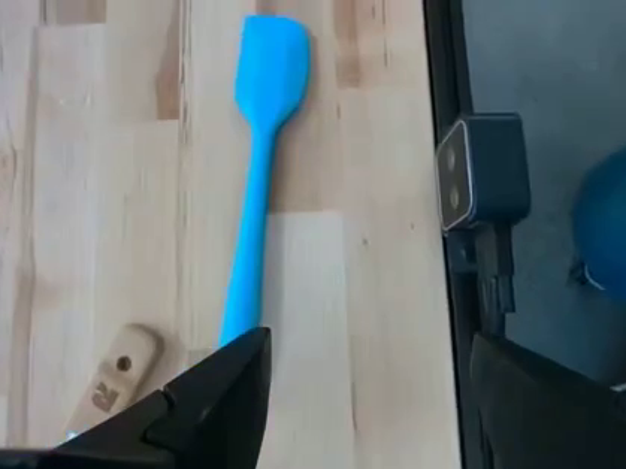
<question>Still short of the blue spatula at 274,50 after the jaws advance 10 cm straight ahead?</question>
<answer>yes</answer>
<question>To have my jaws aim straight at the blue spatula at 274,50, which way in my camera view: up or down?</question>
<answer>Up from the camera's view.</answer>
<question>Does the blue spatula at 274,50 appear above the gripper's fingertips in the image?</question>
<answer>Yes.</answer>
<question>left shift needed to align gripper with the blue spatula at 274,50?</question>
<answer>yes</answer>
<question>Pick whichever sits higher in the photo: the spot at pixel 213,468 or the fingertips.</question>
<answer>The fingertips are higher in the photo.</answer>
